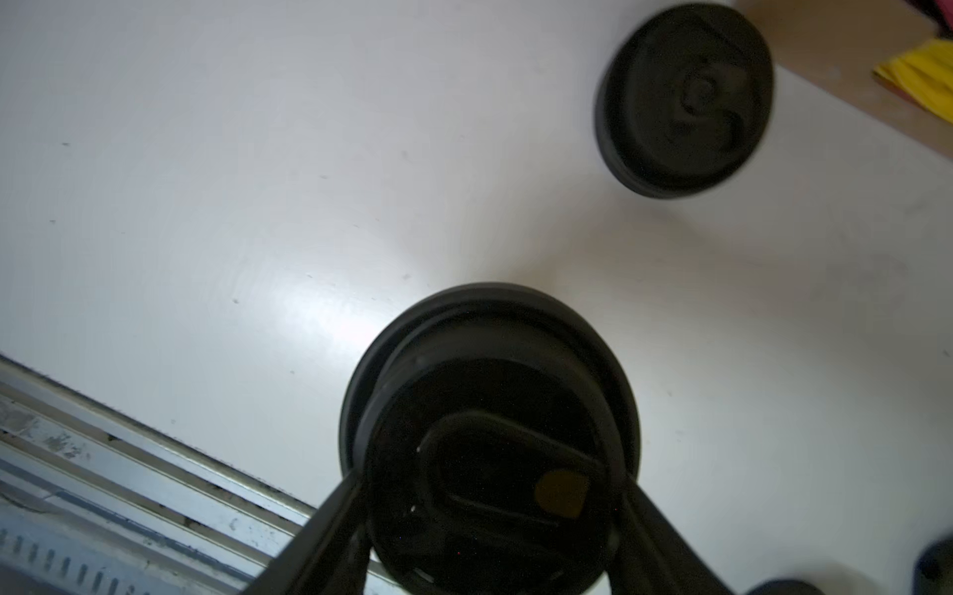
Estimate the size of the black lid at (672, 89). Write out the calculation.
Real span ~ 8.2 cm
Opposite edges: (625, 44), (745, 159)
Span in the image = sqrt((745 - 625)**2 + (159 - 44)**2) = 166 px
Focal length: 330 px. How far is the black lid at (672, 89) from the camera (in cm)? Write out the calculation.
Distance = focal length * real span / span in the image = 330 * 8.2 / 166 = 16.3 cm
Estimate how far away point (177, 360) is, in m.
0.212
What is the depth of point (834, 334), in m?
0.206
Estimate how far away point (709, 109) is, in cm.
16.3
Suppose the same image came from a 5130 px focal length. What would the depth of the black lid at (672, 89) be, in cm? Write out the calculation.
Distance = focal length * real span / span in the image = 5130 * 8.2 / 166 = 253.4 cm
